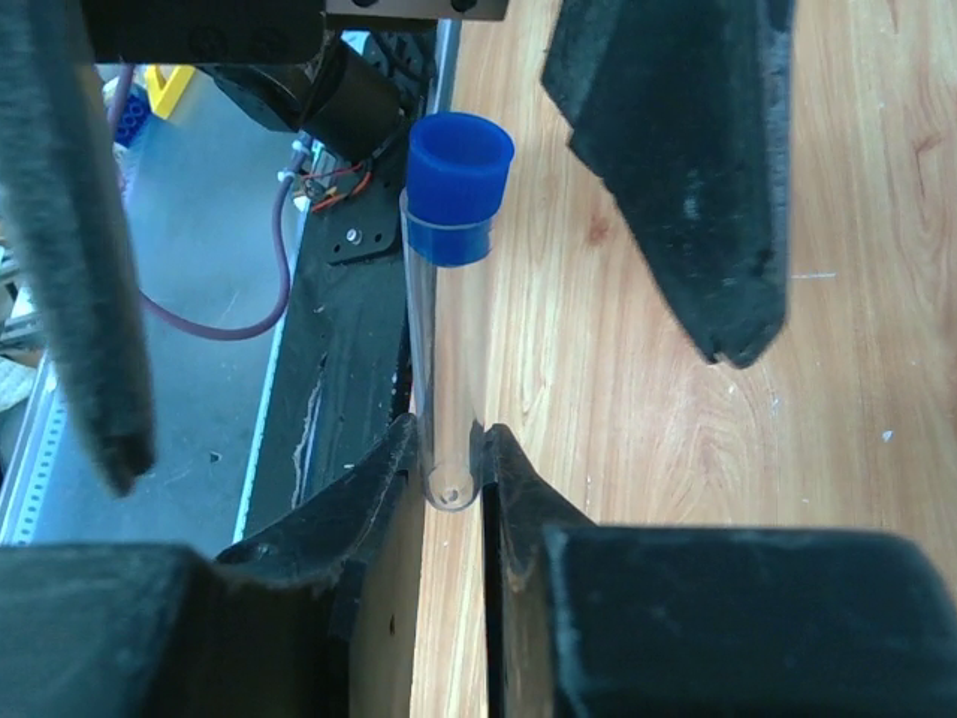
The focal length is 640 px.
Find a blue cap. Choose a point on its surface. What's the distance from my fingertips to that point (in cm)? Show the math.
Where the fingertips would meet: at (453, 433), depth ≈ 14.9 cm
Blue cap: at (461, 145), depth ≈ 7.4 cm
Forward = object depth - fingertip depth = 7.4 - 14.9 = -7.5 cm
Right of the fingertips ≈ 0.4 cm
Down from the fingertips ≈ -4.2 cm
Straight-line distance = √(forward² + right² + down²) = √((-7.5)² + 0.4² + (-4.2)²) = 8.6 cm
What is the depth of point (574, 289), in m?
0.328
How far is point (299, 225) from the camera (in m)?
0.491
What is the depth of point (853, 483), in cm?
23.1
